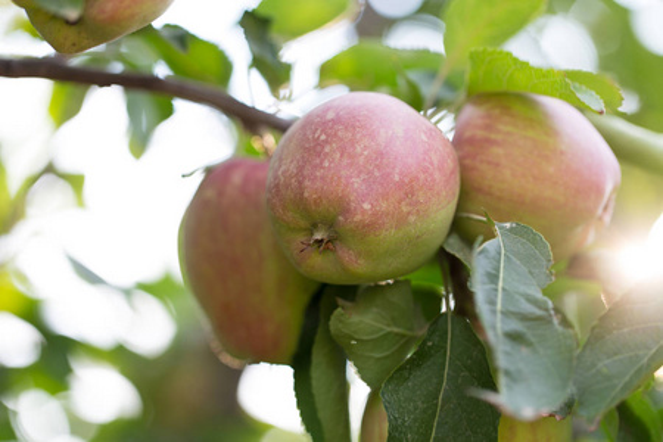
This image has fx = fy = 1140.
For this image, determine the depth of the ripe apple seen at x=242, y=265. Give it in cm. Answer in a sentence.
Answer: Seen from the camera, the ripe apple seen at x=242, y=265 lies at a depth of 47.3 cm.
